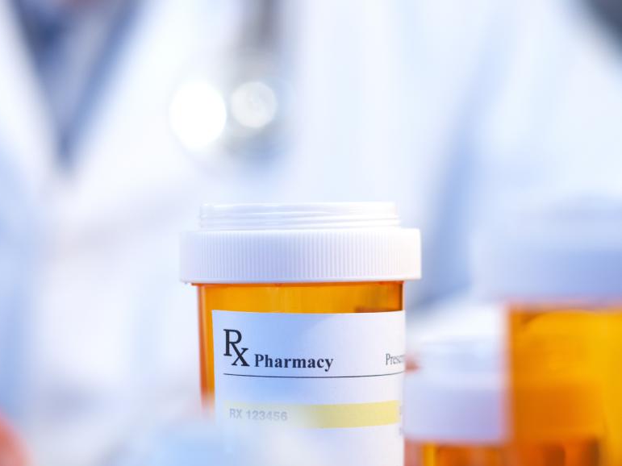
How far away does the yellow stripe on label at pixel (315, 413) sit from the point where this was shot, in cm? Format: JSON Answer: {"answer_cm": 25}
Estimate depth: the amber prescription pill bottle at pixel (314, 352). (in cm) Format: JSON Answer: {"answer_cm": 25}
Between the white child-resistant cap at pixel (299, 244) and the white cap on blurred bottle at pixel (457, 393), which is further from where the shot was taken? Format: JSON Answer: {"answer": "white cap on blurred bottle"}
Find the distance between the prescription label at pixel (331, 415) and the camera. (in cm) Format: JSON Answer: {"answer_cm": 25}
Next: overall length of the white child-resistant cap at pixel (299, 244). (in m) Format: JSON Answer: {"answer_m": 0.04}
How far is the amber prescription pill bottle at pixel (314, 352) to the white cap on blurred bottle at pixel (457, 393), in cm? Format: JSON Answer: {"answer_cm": 5}
